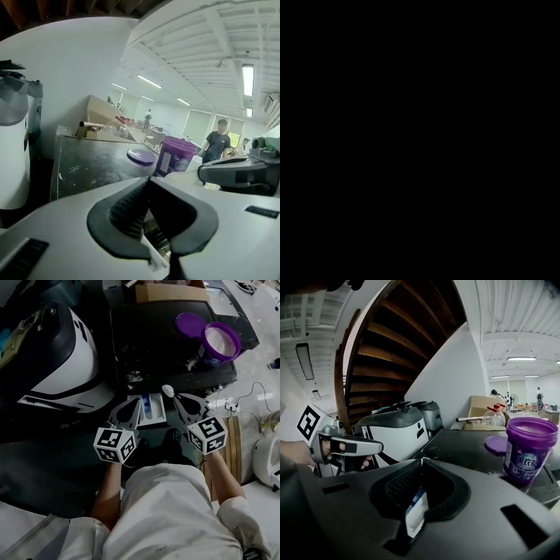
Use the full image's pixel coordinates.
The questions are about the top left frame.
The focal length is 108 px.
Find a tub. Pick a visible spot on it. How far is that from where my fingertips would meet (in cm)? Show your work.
Where the fingertips would meet: pixel (154, 174), depth ~ 11.0 cm
Tub: pixel (175, 154), depth ~ 41.6 cm
Forward = object depth - fingertip depth = 41.6 - 11.0 = 30.6 cm
Right of the fingertips ~ 10.3 cm
Down from the fingertips ~ 6.5 cm
Distance = sqrt(forward**2 + right**2 + down**2) = sqrt(30.6**2 + 10.3**2 + 6.5**2) = 32.9 cm
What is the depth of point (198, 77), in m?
2.996
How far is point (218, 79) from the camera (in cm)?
267.0
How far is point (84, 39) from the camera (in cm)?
104.1
